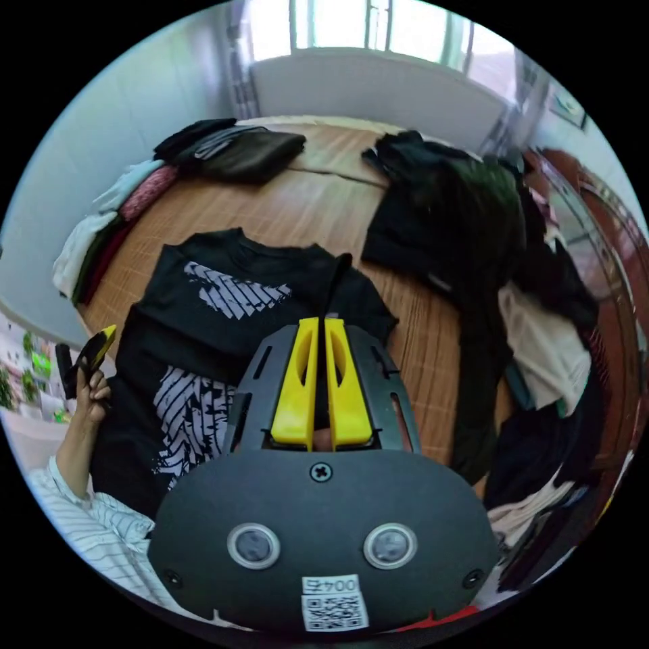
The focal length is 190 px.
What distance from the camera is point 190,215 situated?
438 mm

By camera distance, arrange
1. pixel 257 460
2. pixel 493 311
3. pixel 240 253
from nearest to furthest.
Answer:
pixel 257 460
pixel 493 311
pixel 240 253

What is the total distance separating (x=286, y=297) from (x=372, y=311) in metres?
0.150

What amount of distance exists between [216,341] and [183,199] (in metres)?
0.617

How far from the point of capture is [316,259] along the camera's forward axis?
35.5cm

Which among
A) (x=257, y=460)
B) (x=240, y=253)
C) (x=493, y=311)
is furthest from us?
(x=240, y=253)

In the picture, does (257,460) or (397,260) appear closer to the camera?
(257,460)

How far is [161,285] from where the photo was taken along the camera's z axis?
32.0 cm

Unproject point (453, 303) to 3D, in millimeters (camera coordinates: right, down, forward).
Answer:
(269, -55, 342)

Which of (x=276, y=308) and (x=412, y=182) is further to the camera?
(x=412, y=182)

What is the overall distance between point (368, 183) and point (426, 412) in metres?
0.610

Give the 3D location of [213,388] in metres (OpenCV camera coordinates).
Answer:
(-0.190, 0.098, 0.276)

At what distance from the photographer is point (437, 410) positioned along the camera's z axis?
276mm

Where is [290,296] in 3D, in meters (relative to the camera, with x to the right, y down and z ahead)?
(-0.063, -0.060, 0.327)

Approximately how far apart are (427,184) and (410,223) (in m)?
0.143

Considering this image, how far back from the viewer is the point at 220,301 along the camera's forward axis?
32.3cm

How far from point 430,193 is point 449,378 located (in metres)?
0.433

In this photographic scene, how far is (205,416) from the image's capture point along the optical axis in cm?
26.3

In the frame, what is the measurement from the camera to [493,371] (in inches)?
10.43

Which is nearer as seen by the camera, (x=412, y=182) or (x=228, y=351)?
(x=228, y=351)

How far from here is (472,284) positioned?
29.5 cm

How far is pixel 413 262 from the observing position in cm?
34.2

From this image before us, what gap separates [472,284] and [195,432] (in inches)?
22.85
